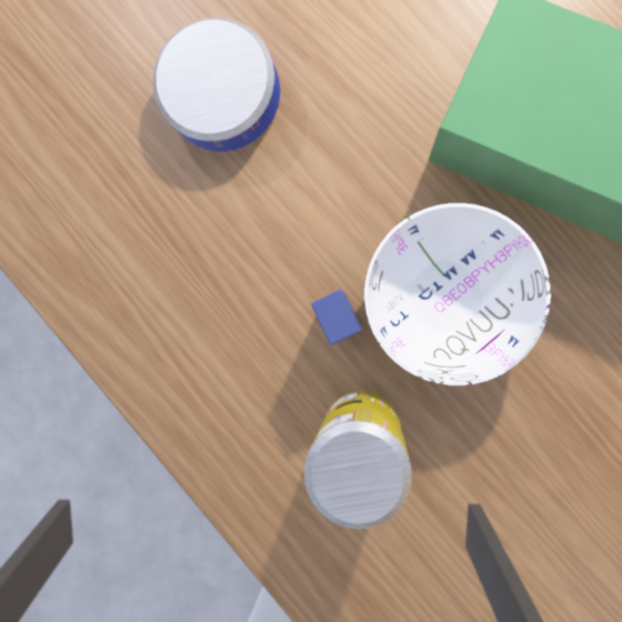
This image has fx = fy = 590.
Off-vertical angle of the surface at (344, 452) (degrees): 90
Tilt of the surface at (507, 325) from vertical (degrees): 40
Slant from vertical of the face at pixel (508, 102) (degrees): 90
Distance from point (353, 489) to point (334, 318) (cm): 10.6
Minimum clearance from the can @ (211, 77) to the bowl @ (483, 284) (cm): 12.1
